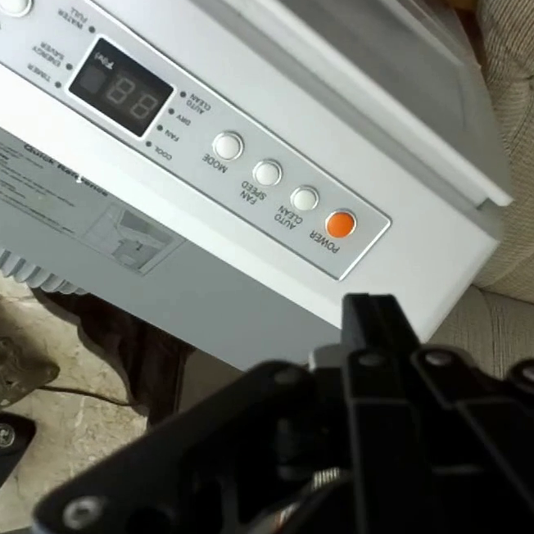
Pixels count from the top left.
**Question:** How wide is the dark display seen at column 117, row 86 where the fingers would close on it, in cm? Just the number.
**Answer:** 4.0

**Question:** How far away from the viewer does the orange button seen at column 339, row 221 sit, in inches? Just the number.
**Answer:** 13.3

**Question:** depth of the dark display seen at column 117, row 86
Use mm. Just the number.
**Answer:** 289

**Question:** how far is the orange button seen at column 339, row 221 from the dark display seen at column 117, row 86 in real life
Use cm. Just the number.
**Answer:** 13.8

